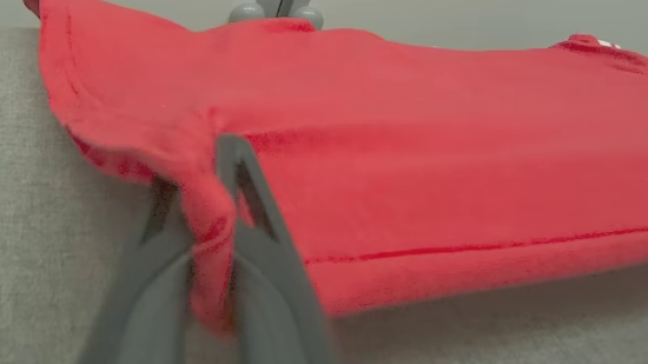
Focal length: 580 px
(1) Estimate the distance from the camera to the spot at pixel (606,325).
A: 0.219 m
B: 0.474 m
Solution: A
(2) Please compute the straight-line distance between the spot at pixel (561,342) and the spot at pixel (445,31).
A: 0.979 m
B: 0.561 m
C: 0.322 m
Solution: B
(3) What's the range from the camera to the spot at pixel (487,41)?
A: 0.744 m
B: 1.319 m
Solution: A
